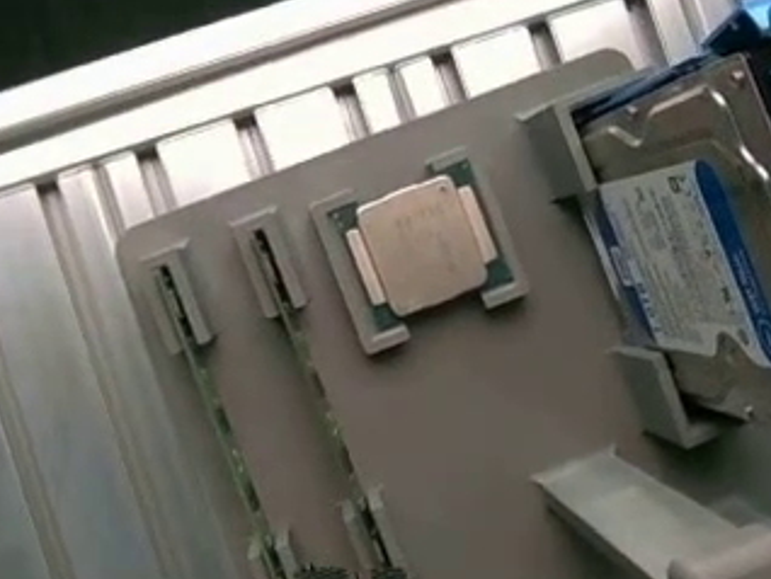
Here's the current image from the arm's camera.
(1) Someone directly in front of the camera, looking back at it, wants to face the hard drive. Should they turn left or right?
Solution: left
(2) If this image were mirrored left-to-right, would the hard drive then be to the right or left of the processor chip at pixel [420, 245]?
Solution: left
